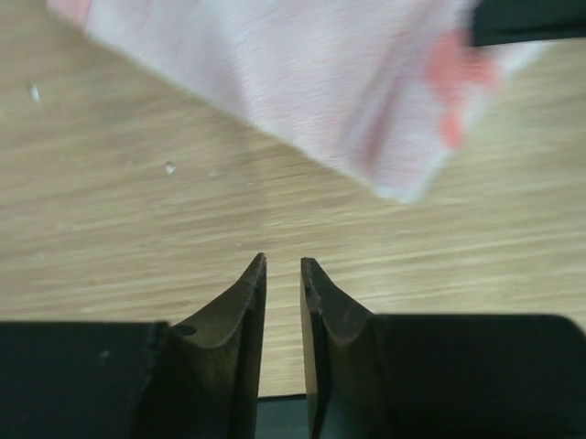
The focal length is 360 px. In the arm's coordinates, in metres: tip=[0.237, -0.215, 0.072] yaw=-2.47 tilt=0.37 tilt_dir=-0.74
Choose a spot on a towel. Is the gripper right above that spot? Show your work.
Towel: pixel (375, 86)
Where the gripper would land: (293, 198)
Error right in the image ≈ 0.036 m
Error up in the image ≈ 0.065 m
Image right, in the arm's axes = (cos(yaw), sin(yaw)) = (cos(-2.47), sin(-2.47)) = (-0.783, -0.622)
Image up, in the arm's axes = (-sin(yaw), cos(yaw)) = (0.622, -0.783)
Move = error right × image right + error up × image up = 0.036 × (-0.783, -0.622) + 0.065 × (0.622, -0.783) = (0.012, -0.073) m
Goal = tip + move = (0.237, -0.215) + (0.012, -0.073) = (0.249, -0.288) m
Distance to move = √(0.012² + (-0.073)²) = 0.074 m
Lined up (within 0.02 m)? 0.074 ≥ 0.02, so no
